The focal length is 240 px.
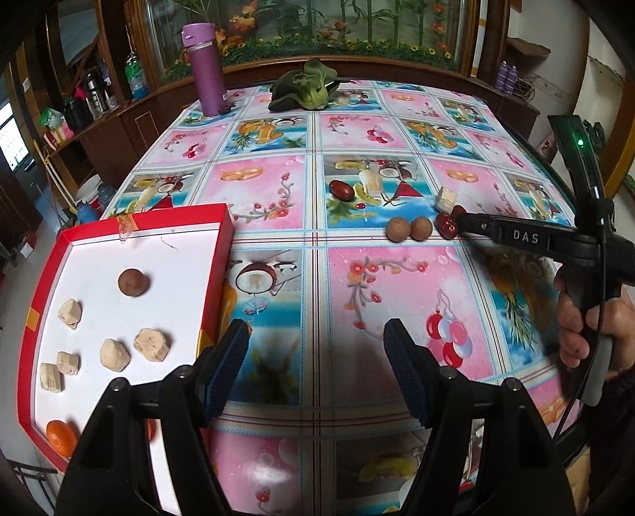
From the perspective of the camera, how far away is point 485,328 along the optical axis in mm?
156

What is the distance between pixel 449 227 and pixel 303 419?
0.197 m

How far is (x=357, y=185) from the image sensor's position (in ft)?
0.832

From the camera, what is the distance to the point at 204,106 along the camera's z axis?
0.392 metres

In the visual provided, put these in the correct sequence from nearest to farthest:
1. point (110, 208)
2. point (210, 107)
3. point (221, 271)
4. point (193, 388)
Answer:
point (193, 388) → point (221, 271) → point (110, 208) → point (210, 107)

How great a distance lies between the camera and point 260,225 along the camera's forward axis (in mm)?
224

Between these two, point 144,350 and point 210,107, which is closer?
point 144,350

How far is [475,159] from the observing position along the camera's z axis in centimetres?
29.8

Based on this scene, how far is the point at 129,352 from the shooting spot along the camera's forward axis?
0.139m

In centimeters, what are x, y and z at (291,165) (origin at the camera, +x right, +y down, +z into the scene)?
(-2.8, -11.6, 27.7)

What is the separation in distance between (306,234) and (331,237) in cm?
2.3

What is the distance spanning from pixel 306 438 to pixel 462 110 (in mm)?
648

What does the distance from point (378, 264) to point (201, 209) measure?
0.517 feet

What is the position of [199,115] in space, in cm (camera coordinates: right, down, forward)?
(-25.1, -31.8, 41.8)

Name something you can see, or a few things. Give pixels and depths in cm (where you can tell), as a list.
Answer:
- red tray (47,270)
- lone red date (341,190): 23.3 cm
- pale cube (445,198): 21.2 cm

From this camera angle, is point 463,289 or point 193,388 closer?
point 193,388

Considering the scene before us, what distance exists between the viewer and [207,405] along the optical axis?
0.205ft

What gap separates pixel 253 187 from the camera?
0.256 meters
